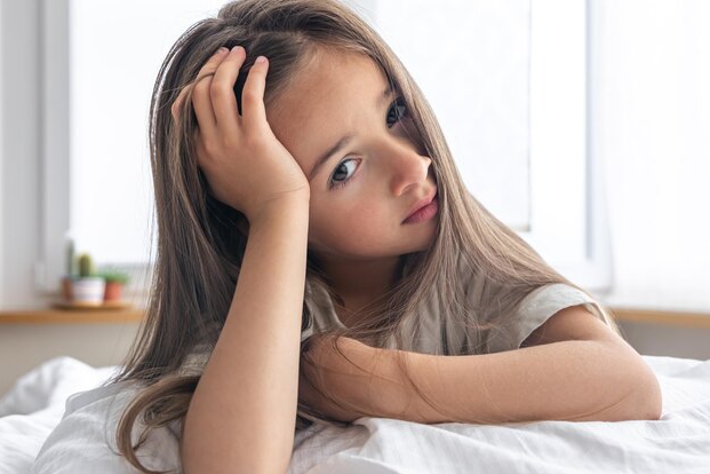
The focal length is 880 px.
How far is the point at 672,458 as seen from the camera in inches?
27.1

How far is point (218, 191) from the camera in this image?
993mm

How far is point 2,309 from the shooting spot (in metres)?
2.39

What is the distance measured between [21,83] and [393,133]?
1733mm

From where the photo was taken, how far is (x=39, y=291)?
2442mm

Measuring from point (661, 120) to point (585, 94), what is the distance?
0.53 metres

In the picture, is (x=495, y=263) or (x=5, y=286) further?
(x=5, y=286)

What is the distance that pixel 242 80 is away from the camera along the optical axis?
1.00m

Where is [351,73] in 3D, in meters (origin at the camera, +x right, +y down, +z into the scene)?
(0.00, -0.18, 0.98)

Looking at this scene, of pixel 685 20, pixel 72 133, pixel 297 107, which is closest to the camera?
pixel 297 107

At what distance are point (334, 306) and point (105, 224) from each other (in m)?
1.55

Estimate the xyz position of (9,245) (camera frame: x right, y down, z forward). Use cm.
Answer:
(-94, 2, 240)

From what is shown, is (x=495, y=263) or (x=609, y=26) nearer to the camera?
(x=495, y=263)

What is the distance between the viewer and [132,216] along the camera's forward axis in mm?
2526

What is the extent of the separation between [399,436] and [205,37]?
1.95 ft

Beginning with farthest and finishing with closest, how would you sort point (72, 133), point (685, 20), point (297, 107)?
point (72, 133), point (685, 20), point (297, 107)

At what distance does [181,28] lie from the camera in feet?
8.45

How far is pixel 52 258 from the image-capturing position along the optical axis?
2434 mm

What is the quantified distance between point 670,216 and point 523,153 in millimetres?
635

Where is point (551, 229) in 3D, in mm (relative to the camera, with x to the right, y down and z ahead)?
(593, -22, 2664)

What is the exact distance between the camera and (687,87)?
2.07m

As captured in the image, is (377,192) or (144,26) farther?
(144,26)

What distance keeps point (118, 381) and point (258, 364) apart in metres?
0.25
